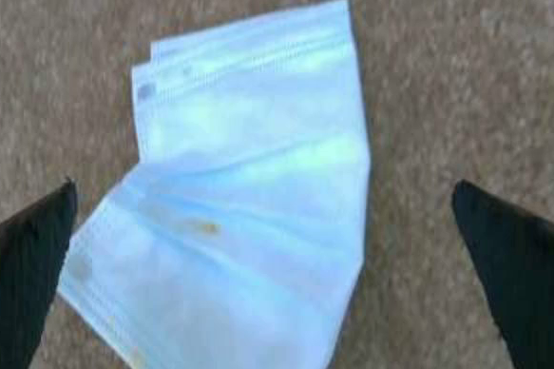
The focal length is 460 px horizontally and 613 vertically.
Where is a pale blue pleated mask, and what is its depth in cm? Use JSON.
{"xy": [215, 264], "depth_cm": 15.9}
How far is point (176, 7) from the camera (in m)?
0.201
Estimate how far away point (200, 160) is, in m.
0.172
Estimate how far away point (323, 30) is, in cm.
17.5
